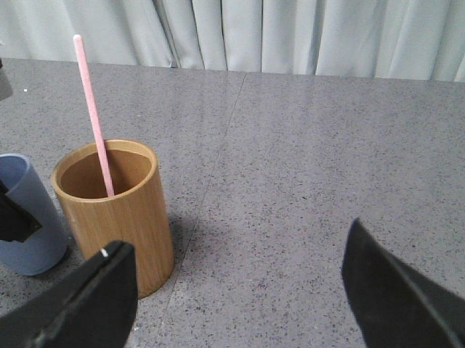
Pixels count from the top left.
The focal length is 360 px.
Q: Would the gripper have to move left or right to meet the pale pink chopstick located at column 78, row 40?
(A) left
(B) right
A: (A) left
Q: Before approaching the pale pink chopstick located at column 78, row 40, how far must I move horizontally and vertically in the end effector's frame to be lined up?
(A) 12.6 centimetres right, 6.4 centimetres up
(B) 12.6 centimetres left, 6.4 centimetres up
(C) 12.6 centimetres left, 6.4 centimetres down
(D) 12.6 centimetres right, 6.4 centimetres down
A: (B) 12.6 centimetres left, 6.4 centimetres up
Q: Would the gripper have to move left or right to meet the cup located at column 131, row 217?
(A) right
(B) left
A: (B) left
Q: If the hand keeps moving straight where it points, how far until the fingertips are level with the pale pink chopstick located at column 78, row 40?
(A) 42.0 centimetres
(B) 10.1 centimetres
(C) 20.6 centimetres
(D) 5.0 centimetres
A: (C) 20.6 centimetres
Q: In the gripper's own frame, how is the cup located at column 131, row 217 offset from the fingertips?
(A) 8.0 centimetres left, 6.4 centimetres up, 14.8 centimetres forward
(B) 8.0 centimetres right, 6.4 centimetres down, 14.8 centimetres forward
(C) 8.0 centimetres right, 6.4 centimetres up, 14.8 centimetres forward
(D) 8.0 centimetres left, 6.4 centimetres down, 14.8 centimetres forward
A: (D) 8.0 centimetres left, 6.4 centimetres down, 14.8 centimetres forward
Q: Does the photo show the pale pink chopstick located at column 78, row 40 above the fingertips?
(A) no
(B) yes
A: (B) yes
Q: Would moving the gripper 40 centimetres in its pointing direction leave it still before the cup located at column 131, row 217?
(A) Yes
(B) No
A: (B) No
